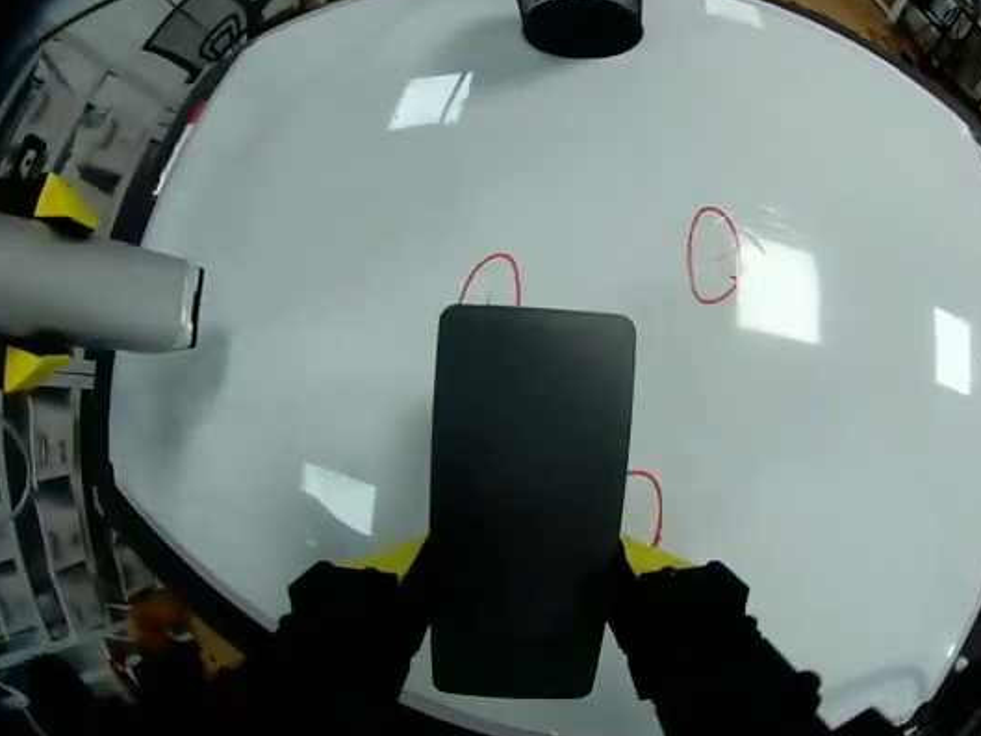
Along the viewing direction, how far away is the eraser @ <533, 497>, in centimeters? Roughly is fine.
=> 9 cm.
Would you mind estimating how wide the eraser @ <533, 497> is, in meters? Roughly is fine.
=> The eraser @ <533, 497>: about 0.05 m.
